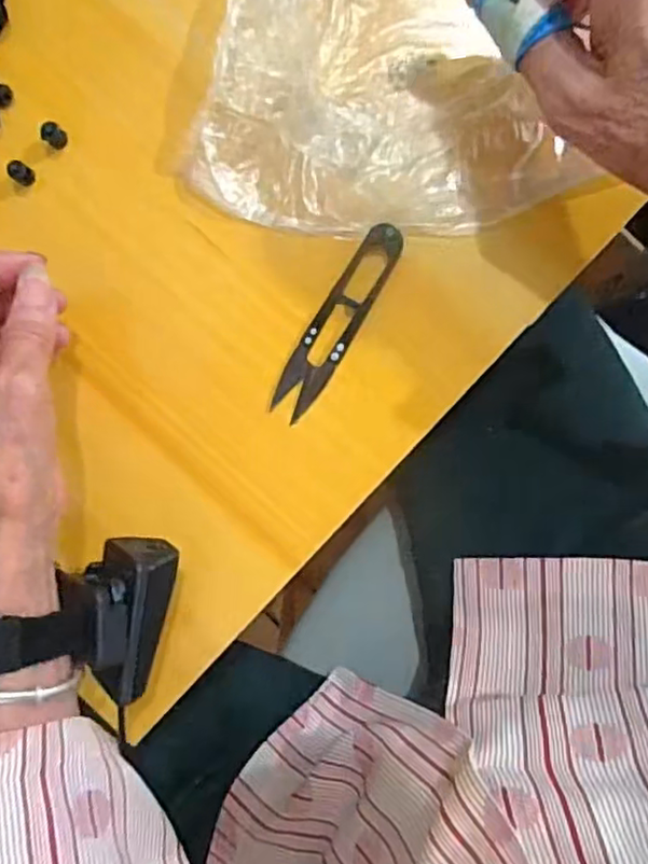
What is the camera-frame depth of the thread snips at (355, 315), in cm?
32.6
